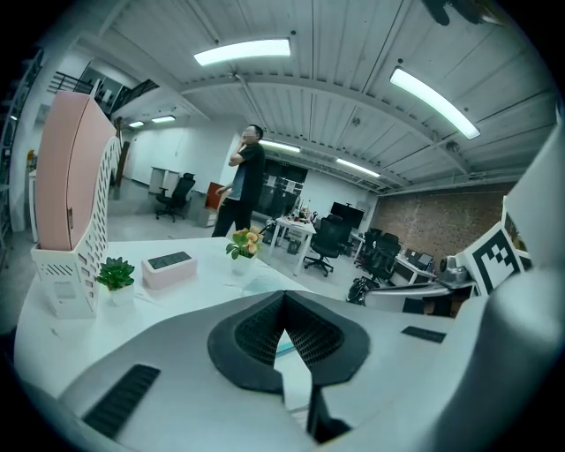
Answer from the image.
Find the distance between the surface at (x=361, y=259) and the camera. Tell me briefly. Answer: The depth of the surface at (x=361, y=259) is 346 cm.
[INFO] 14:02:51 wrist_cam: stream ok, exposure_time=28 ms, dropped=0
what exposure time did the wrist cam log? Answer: 28 ms
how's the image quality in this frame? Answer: It's well lit by ceiling lights, with strong fisheye distortion, dark corners and a cool green-blue tint.
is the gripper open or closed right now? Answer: The finger tips look like they're together at the far end, with a gap between them nearer the camera.
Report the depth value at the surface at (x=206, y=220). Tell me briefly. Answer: The camera depth at the surface at (x=206, y=220) is 262 cm.
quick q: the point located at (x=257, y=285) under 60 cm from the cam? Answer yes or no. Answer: Yes.
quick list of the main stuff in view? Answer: potted plants, pink box, white holder, person, office chairs, desks
